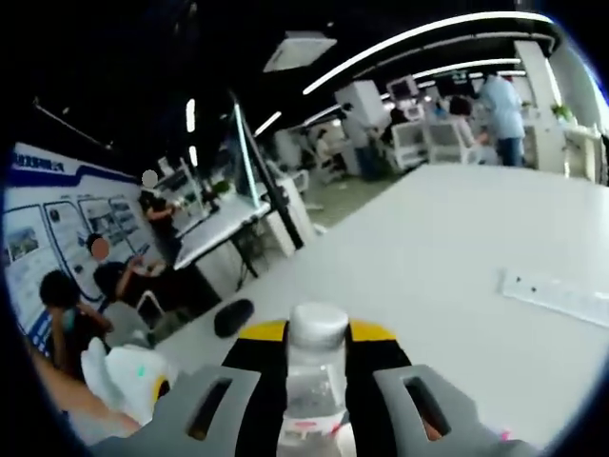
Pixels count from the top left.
what is distance between pixel (334,335) and pixel (313,174)
(in centimetres) Return JSON.
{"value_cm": 433}
i need the depth for pixel (481,217)
(in centimetres) Return JSON.
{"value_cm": 33}
Of pixel (313,174) and pixel (334,335), which has the smaller depth? Return JSON.
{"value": "pixel (334,335)"}
Does pixel (464,109) lie farther from the camera than pixel (328,128)? Return JSON.
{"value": false}
